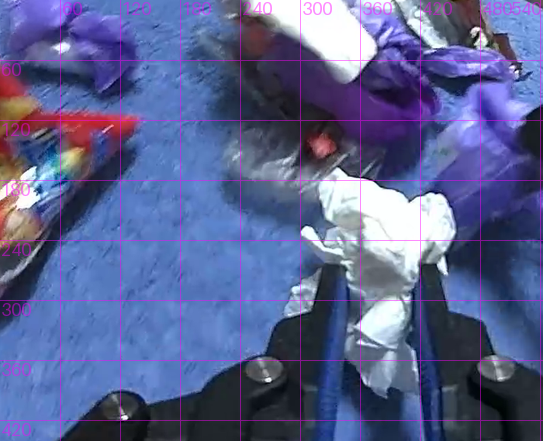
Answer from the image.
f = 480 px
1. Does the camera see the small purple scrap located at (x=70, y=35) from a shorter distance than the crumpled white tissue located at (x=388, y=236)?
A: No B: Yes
A
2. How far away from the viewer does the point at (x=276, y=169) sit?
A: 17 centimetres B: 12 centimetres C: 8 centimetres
A
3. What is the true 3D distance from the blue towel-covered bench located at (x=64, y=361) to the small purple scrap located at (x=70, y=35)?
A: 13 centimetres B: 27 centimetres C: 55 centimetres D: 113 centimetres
A
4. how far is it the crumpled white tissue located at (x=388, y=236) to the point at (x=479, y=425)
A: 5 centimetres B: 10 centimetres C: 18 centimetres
A
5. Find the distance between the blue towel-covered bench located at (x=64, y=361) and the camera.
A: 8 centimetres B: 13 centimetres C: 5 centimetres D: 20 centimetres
B
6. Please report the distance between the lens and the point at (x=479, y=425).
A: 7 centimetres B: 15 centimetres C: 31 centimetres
A
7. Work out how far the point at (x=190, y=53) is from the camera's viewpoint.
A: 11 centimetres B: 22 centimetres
B
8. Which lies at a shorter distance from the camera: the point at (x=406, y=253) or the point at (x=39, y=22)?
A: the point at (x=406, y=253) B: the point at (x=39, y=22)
A
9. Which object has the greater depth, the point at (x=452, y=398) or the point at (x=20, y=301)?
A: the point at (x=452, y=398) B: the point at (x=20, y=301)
B
